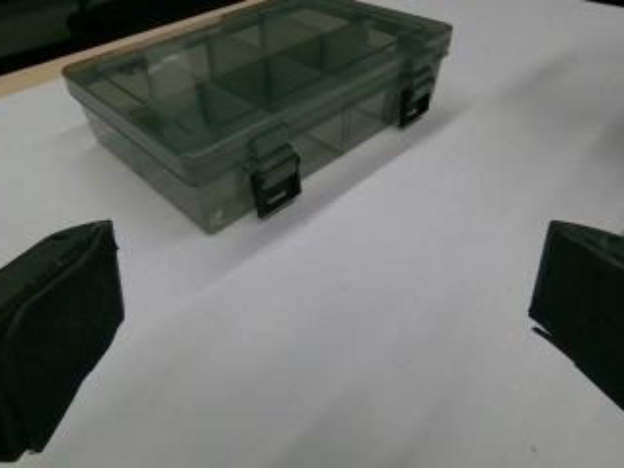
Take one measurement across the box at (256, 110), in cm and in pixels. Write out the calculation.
True size ≈ 21.4 cm
Endpoints: (116, 157), (449, 46)
Size in pixels = √((449 − 116)² + (157 − 46)²) = 351 px
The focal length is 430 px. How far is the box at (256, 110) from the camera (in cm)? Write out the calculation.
Distance = focal length × true size ÷ size in pixels = 430 × 21.4 ÷ 351 = 26.2 cm
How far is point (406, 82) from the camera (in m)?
0.249
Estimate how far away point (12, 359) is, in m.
0.060
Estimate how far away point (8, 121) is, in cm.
29.0
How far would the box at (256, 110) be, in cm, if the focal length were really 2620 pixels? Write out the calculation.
Distance = focal length × true size ÷ size in pixels = 2620 × 21.4 ÷ 351 = 159.7 cm
